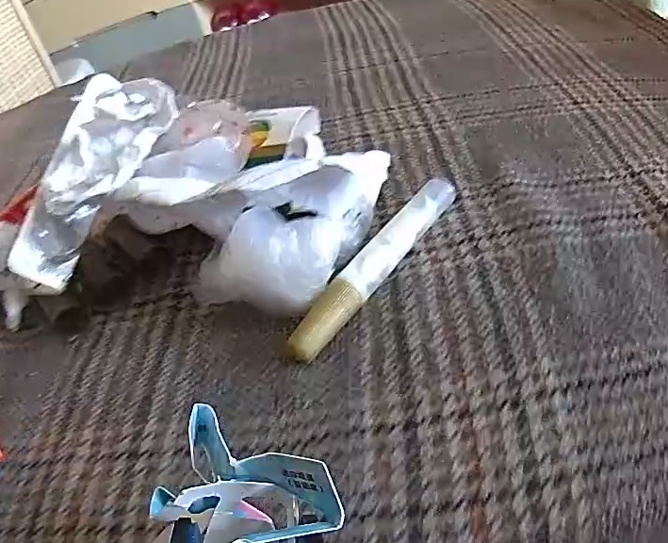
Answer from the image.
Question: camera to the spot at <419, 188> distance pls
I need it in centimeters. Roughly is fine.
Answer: 26 cm.

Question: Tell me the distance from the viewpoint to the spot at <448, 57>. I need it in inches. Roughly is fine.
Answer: 15 in.

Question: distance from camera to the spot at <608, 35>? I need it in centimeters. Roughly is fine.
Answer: 39 cm.

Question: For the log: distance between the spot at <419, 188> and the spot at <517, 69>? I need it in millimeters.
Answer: 153 mm.

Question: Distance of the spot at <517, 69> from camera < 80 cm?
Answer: Yes.

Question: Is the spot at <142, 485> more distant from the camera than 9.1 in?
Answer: No.

